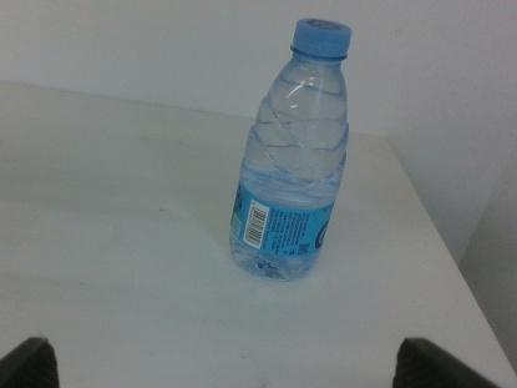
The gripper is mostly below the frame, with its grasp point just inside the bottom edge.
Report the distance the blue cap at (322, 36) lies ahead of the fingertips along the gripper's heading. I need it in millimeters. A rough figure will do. 222 mm ahead.
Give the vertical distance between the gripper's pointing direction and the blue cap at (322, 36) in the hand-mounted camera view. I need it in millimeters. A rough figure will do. Estimate: 59 mm up.
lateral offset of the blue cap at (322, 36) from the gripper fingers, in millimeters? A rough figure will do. My estimate is 59 mm right.
